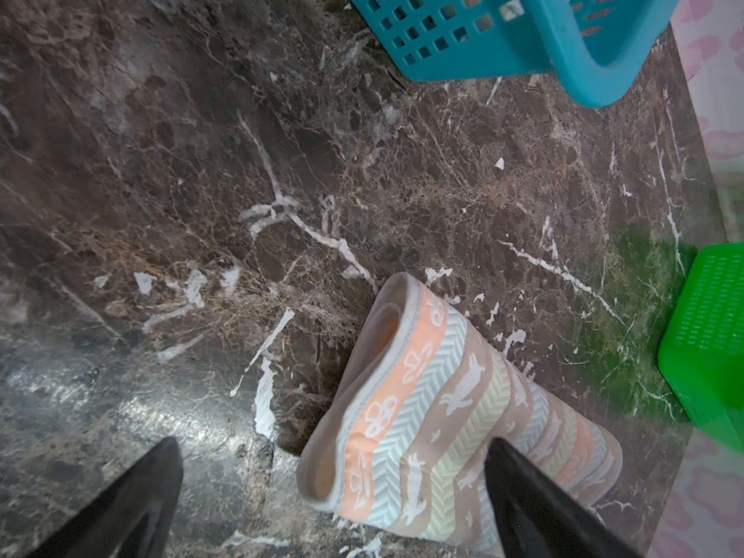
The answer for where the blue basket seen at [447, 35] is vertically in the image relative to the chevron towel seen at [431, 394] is up.
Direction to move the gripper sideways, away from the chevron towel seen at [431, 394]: left.
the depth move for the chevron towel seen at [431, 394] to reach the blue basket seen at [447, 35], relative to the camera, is closer
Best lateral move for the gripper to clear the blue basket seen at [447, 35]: left.
